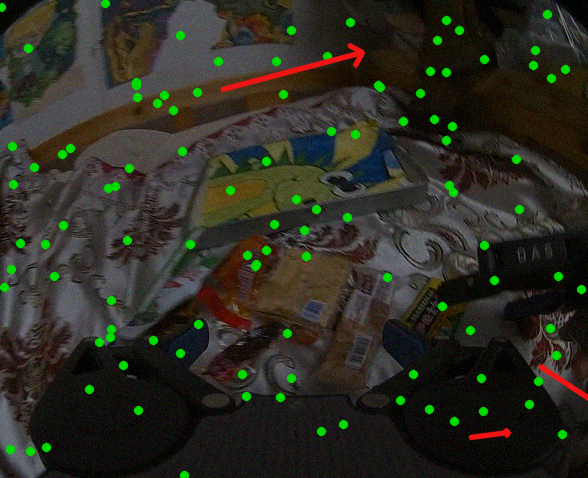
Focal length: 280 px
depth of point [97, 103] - 48.0 cm
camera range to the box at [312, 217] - 34.9 cm
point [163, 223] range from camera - 40.1 cm
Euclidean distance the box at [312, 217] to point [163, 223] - 24.1 cm
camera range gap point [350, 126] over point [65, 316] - 30.8 cm
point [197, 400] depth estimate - 5.9 cm
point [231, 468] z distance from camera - 3.8 cm
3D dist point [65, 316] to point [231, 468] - 30.8 cm
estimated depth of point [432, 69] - 34.1 cm
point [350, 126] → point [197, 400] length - 57.7 cm
